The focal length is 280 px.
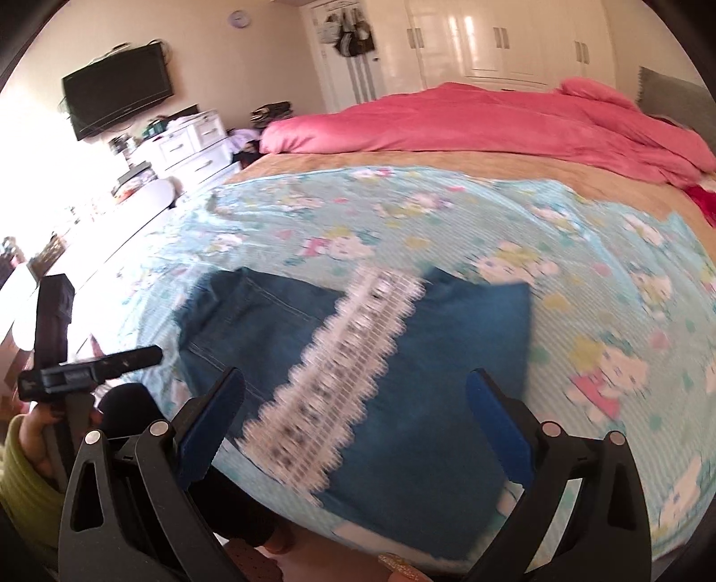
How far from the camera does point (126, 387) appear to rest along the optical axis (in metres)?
0.257

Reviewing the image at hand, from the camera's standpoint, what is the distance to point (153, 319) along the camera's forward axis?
1.124ft

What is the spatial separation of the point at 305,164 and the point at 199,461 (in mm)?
798

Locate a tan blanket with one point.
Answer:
[402,163]

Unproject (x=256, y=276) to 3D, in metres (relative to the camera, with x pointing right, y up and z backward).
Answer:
(-0.111, 0.020, -0.295)

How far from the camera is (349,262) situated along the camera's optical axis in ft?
1.144

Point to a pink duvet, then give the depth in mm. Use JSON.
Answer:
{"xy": [470, 120], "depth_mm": 598}

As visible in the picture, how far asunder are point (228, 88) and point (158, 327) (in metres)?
2.319

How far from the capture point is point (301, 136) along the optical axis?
803 millimetres

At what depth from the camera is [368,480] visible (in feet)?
0.494

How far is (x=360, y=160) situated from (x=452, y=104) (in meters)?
0.362

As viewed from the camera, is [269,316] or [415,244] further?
[415,244]

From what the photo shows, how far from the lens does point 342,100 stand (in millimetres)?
2839

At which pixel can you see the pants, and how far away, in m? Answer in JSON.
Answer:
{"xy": [425, 403], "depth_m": 0.176}

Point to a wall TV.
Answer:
[119, 90]

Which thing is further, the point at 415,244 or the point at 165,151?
the point at 165,151

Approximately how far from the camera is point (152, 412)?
23.7cm

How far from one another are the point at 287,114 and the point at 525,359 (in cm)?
257.1

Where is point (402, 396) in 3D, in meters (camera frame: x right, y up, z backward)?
(0.034, -0.072, -0.184)

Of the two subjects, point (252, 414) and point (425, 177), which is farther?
point (425, 177)

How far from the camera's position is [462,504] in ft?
0.413
